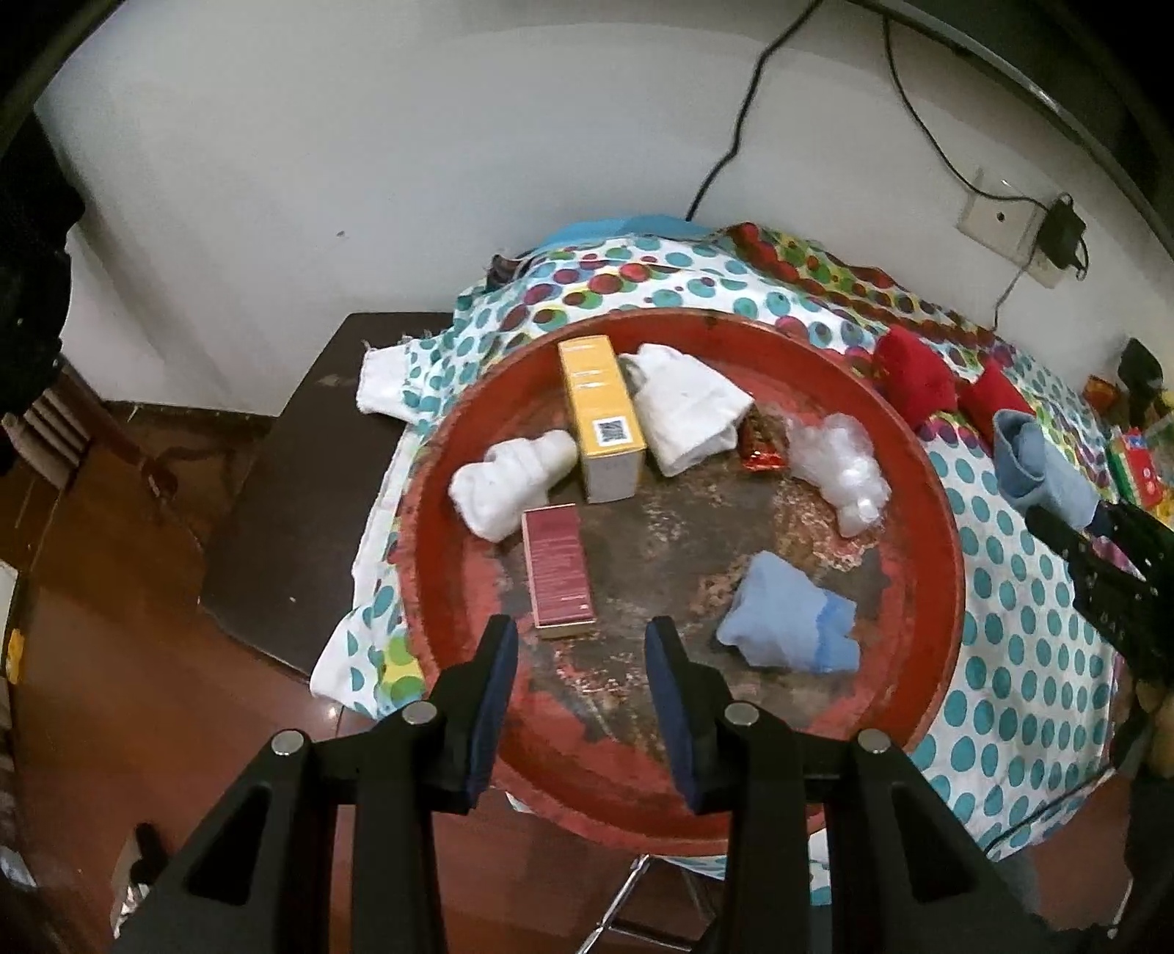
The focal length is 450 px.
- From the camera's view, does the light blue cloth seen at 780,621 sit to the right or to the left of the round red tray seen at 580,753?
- Right.
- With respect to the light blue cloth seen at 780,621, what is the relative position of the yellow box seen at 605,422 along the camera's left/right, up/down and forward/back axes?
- Left: 3.1 inches / up: 3.8 inches / forward: 1.6 inches.
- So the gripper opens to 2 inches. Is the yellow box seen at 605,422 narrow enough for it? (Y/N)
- Y.
